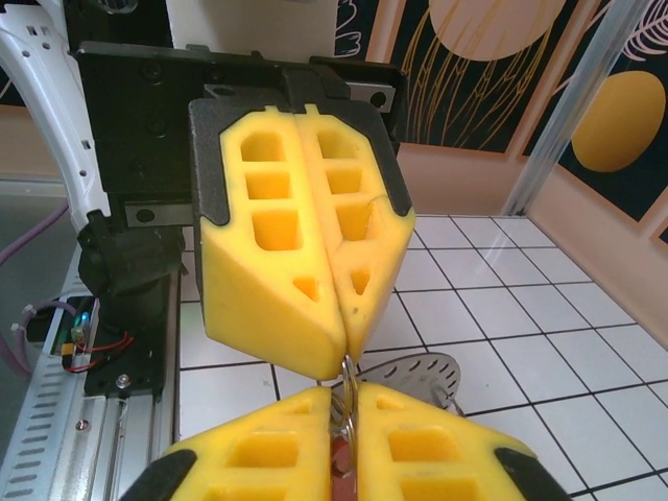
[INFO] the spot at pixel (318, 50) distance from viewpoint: 138 mm
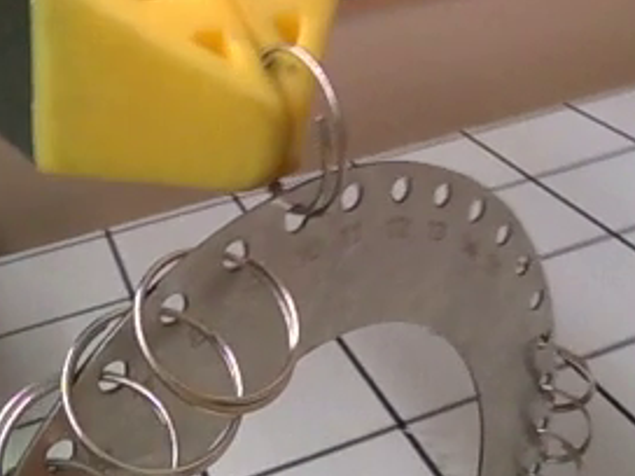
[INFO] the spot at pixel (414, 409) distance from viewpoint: 471 mm
